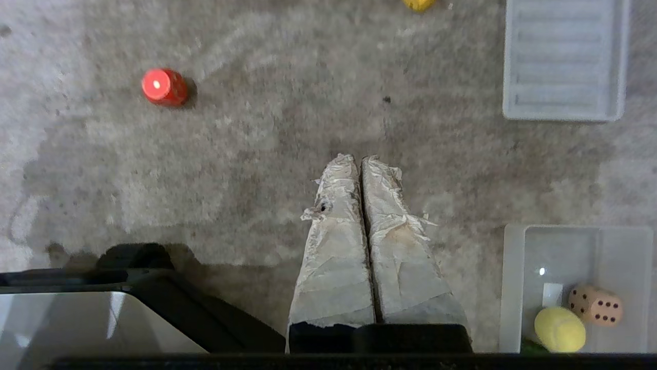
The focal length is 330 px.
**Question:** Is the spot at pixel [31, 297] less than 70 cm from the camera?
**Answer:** Yes

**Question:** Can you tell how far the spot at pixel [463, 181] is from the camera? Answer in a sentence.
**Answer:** It's roughly 55.2 cm from the lens.

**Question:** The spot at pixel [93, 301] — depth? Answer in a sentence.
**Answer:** The depth is 33.2 cm.

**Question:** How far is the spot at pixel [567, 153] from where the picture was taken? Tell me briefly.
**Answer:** About 54.3 cm.

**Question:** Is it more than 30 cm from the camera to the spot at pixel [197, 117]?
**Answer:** Yes

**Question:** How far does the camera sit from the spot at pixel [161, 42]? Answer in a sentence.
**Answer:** Its depth is about 56.9 cm.

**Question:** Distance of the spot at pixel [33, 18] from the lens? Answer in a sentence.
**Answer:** It's about 57.9 cm away.

